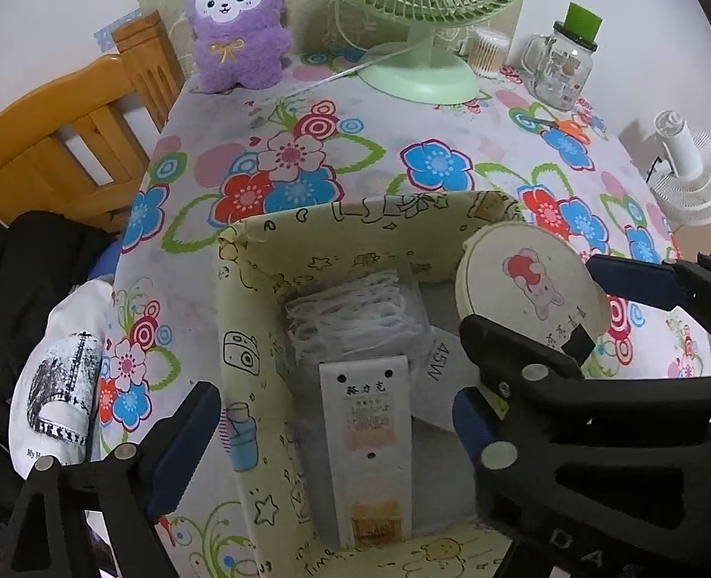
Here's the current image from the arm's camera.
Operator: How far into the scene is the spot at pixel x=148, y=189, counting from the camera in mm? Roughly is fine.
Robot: 283 millimetres
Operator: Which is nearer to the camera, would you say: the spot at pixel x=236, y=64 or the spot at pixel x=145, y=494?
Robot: The spot at pixel x=145, y=494
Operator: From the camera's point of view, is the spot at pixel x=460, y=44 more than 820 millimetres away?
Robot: Nope
